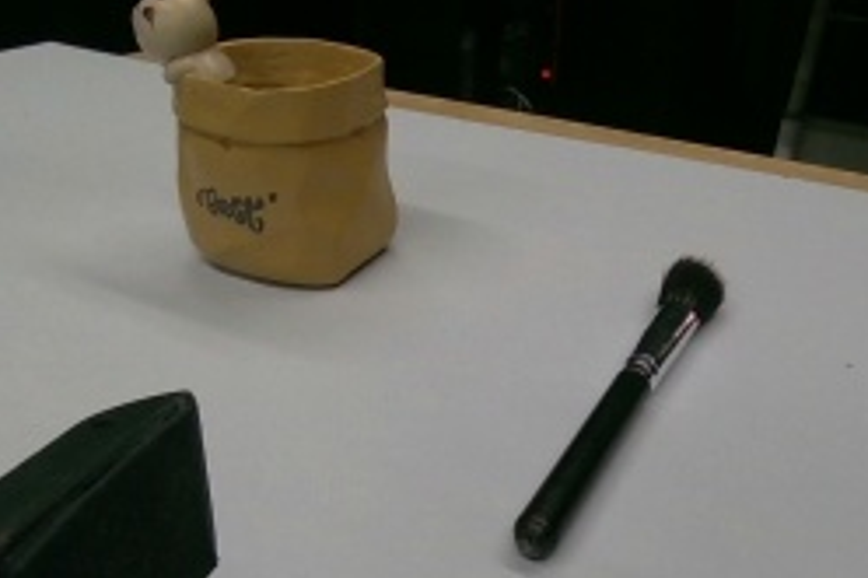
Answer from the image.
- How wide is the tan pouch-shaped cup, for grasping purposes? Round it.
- The width of the tan pouch-shaped cup is 8 cm.
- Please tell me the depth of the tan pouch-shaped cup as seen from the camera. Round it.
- From where the picture was taken, the tan pouch-shaped cup is about 26 cm away.
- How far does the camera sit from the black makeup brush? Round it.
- From where the picture was taken, the black makeup brush is about 22 cm away.
